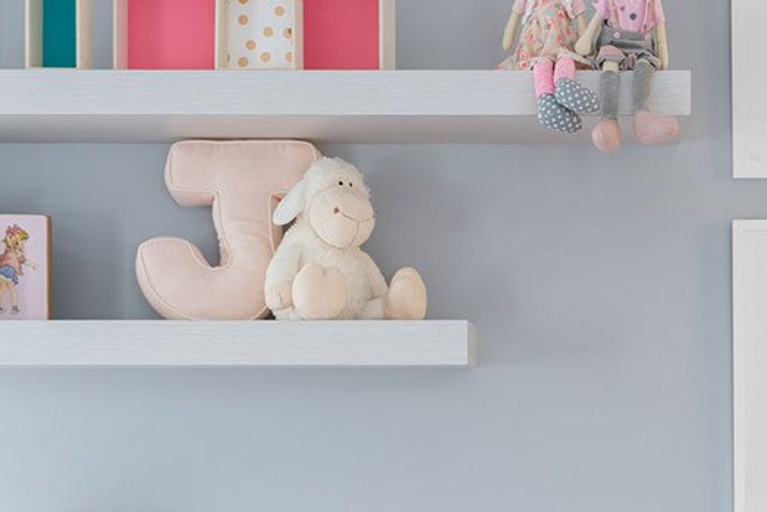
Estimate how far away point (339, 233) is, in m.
2.338
